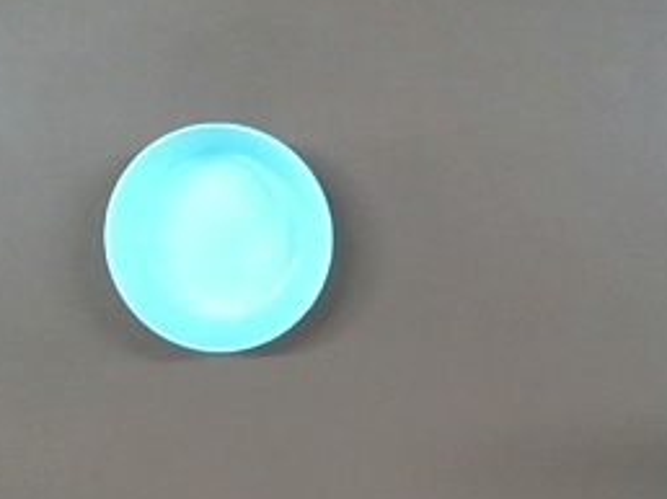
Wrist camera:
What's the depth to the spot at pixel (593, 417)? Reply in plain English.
The distance from the camera to the spot at pixel (593, 417) is 23.3 in.
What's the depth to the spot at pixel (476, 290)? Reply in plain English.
The distance from the camera to the spot at pixel (476, 290) is 23.1 in.
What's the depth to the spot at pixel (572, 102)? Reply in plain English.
The distance from the camera to the spot at pixel (572, 102) is 23.0 in.
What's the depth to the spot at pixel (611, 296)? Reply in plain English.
The distance from the camera to the spot at pixel (611, 296) is 23.2 in.
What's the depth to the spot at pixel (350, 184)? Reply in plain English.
The distance from the camera to the spot at pixel (350, 184) is 22.8 in.
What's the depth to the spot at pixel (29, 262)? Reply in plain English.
The distance from the camera to the spot at pixel (29, 262) is 22.5 in.
